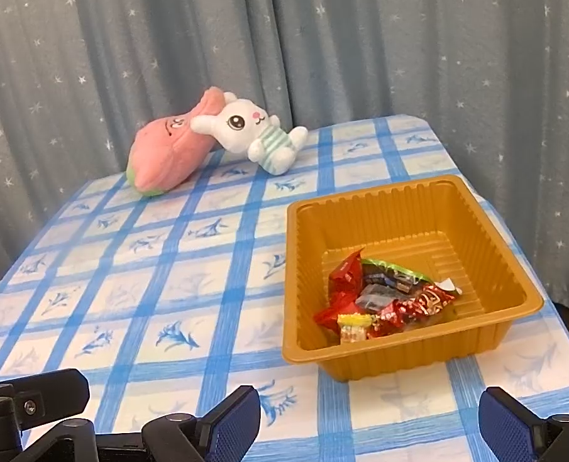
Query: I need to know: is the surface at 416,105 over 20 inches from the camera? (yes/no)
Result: yes
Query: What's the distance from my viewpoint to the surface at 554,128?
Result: 1.034 meters
